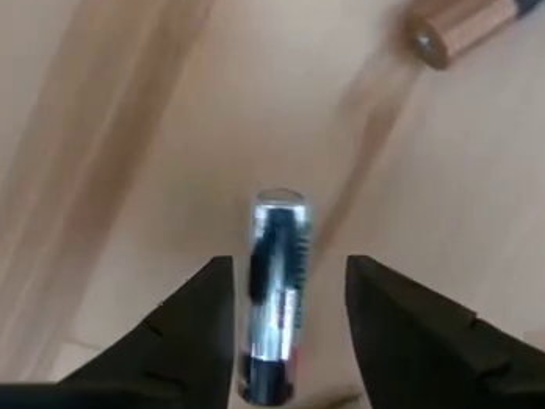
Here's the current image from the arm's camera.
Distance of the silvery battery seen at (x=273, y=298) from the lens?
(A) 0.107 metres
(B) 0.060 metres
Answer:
A
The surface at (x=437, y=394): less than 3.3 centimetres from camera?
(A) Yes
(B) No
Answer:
B
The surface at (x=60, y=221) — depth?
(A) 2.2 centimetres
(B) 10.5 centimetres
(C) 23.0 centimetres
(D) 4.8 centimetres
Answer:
B
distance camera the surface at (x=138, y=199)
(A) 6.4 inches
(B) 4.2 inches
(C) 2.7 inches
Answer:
B
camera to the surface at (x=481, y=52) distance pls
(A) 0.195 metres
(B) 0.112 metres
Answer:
B
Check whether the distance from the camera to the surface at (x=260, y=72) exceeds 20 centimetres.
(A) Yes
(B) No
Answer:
B
